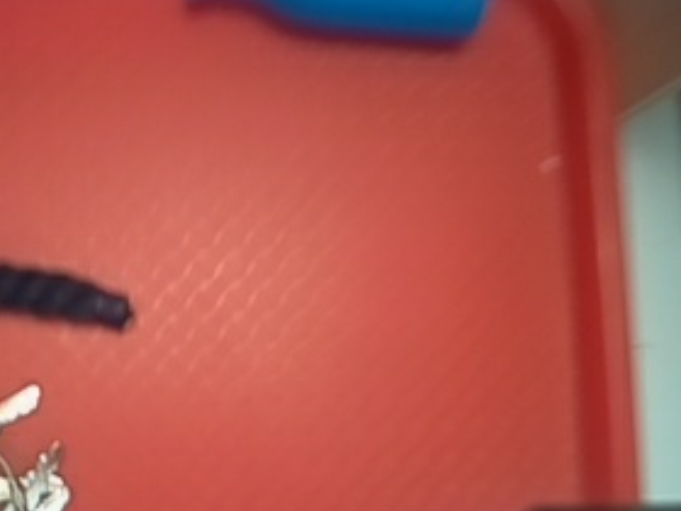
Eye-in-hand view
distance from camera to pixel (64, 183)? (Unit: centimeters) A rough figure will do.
Around 29 centimetres
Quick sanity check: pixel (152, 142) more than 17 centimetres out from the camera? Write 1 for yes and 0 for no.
1
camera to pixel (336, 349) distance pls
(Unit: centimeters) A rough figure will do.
Around 30 centimetres
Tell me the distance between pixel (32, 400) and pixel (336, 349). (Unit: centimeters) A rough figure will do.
Around 11 centimetres
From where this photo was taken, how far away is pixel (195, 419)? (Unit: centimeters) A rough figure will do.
Around 28 centimetres
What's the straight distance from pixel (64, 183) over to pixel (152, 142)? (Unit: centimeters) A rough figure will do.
Around 4 centimetres
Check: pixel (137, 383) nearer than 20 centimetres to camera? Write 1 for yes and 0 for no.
0
